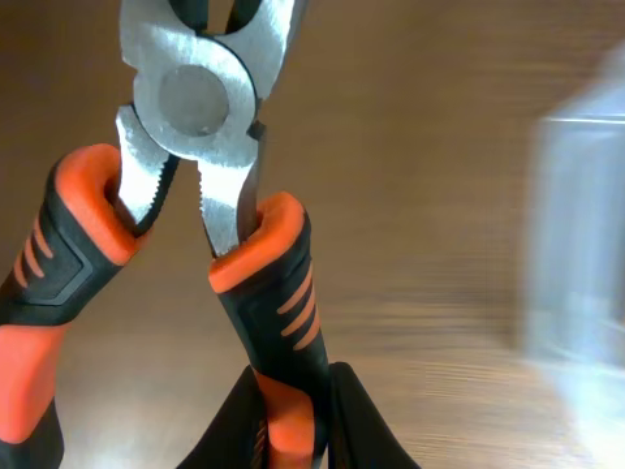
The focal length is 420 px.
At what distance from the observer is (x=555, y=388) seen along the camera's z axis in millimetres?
279

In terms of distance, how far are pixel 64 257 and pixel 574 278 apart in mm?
296

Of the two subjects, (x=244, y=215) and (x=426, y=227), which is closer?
(x=244, y=215)

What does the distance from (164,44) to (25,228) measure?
306mm

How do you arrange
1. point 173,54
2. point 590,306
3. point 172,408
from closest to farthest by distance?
point 173,54 < point 590,306 < point 172,408

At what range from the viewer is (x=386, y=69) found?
28.2cm

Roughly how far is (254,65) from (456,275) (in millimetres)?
245

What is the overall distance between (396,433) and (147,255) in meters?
0.212

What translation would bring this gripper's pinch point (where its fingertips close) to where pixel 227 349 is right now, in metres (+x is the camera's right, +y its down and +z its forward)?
(-0.057, 0.047, 0.201)

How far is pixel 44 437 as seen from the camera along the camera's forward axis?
8.9 centimetres

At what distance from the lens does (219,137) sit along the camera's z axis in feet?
0.226

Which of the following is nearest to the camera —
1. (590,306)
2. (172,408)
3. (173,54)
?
(173,54)

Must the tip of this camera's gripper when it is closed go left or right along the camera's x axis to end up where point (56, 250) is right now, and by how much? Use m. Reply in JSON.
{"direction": "left", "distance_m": 0.040}

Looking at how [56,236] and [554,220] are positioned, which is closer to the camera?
[56,236]

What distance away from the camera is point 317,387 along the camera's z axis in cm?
8.3

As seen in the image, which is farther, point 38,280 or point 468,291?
point 468,291

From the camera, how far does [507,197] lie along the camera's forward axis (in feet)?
0.911

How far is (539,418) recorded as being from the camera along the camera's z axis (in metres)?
0.280

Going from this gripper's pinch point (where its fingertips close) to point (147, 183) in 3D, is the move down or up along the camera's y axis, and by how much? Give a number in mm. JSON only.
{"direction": "up", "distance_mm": 43}

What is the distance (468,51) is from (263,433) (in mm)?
277

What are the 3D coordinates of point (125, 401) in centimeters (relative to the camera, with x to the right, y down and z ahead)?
(-13.6, 12.2, 30.3)

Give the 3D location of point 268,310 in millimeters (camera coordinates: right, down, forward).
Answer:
(-8, 14, 75)

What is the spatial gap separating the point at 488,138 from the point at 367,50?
0.099 m

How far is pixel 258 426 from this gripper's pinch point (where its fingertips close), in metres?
0.024

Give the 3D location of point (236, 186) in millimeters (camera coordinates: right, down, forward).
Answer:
(-13, -8, 72)

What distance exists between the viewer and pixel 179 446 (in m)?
0.300

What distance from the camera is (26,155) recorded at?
0.303 metres
